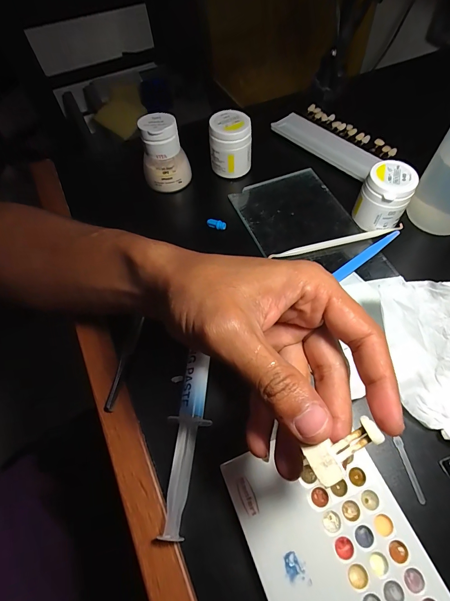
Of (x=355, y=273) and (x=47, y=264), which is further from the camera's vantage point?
(x=355, y=273)

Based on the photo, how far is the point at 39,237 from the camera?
23.2cm

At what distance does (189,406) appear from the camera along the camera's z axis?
0.223 meters

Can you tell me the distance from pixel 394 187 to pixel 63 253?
0.881ft

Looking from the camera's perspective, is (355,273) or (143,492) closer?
(143,492)

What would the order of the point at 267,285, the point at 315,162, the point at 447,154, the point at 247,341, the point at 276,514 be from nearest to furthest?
the point at 247,341 < the point at 267,285 < the point at 276,514 < the point at 447,154 < the point at 315,162

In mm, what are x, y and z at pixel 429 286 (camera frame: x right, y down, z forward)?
(145, -10, 222)

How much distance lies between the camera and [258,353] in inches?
5.47

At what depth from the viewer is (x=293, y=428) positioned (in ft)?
0.431

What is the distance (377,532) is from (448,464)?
0.225 ft

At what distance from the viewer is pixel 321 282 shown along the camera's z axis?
16.5 centimetres

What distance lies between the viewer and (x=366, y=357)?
0.155 metres

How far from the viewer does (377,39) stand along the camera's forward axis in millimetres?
599

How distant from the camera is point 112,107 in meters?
0.707

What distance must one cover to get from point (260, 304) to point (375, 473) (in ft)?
0.462

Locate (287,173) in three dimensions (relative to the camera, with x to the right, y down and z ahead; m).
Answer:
(0.070, -0.140, 0.354)

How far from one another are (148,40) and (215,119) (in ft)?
2.201

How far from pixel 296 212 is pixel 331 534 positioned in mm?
269

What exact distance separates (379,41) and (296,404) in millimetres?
762

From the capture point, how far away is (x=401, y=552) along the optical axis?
0.597ft

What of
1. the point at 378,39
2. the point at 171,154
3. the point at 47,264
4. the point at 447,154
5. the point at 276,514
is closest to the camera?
the point at 276,514

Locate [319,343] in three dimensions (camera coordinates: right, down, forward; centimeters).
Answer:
(5.3, 2.4, 17.6)
